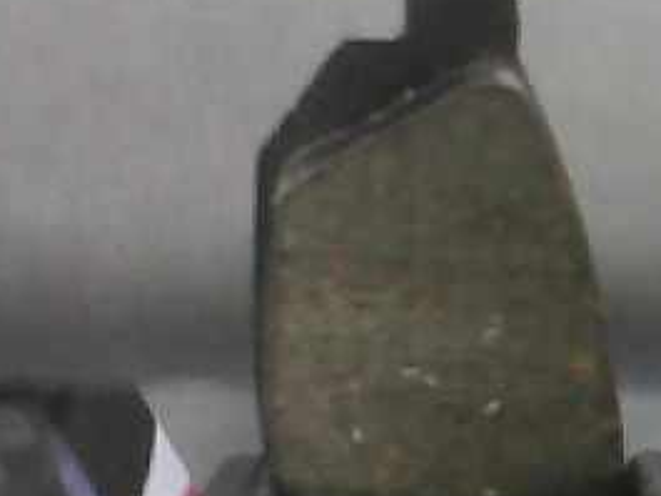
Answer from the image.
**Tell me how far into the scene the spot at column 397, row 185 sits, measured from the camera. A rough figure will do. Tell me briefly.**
The spot at column 397, row 185 has a depth from the camera of 11cm.

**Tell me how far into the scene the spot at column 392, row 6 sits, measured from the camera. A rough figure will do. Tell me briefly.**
The spot at column 392, row 6 has a depth from the camera of 54cm.

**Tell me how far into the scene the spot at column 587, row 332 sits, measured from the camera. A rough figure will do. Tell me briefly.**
The spot at column 587, row 332 has a depth from the camera of 12cm.

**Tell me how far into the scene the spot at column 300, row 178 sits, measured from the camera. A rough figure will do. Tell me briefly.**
The spot at column 300, row 178 has a depth from the camera of 11cm.

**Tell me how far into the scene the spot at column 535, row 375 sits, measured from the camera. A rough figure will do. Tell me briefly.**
The spot at column 535, row 375 has a depth from the camera of 12cm.

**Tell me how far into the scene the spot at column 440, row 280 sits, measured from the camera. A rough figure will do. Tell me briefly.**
The spot at column 440, row 280 has a depth from the camera of 12cm.

